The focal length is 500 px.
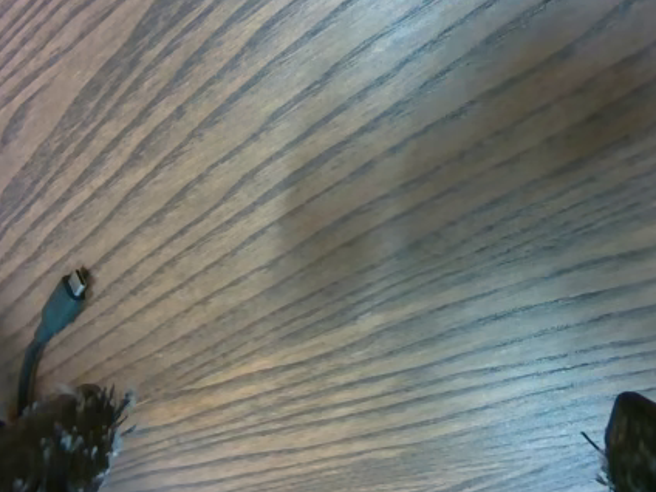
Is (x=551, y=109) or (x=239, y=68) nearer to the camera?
(x=551, y=109)

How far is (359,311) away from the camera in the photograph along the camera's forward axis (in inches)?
6.56

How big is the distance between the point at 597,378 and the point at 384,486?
9.2 centimetres

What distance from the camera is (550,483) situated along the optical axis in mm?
168

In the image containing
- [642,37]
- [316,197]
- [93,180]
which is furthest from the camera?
[93,180]

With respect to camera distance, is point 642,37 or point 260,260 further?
point 260,260

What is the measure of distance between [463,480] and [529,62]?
14.4 centimetres

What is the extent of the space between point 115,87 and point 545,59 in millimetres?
130

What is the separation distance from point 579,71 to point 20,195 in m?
0.196

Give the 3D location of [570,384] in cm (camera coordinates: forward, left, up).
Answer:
(15.1, -7.5, -4.3)

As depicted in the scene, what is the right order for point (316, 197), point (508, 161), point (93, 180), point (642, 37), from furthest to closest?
point (93, 180), point (316, 197), point (508, 161), point (642, 37)

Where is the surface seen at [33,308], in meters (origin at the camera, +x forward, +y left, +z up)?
(0.220, 0.123, -0.026)

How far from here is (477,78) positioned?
0.416ft

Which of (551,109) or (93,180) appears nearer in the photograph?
(551,109)

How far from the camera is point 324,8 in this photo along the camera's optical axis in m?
0.133

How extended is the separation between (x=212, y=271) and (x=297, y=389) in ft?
0.176

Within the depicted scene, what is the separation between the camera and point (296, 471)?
0.207 metres

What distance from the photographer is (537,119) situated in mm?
126

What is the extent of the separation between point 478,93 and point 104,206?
13.5 cm

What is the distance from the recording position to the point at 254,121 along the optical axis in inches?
6.02

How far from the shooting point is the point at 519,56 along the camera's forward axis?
4.78 inches

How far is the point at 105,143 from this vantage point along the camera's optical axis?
0.174 m

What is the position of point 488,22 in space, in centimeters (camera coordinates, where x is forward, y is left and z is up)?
(12.1, -4.0, 5.6)
